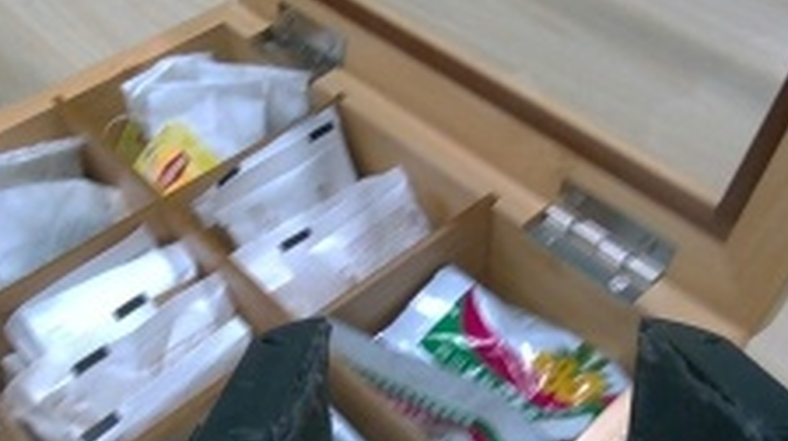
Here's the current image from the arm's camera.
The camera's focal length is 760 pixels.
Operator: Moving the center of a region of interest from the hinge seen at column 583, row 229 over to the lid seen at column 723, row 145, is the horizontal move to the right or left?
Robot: Right
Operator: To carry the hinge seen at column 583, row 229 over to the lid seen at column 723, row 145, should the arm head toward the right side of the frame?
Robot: Yes
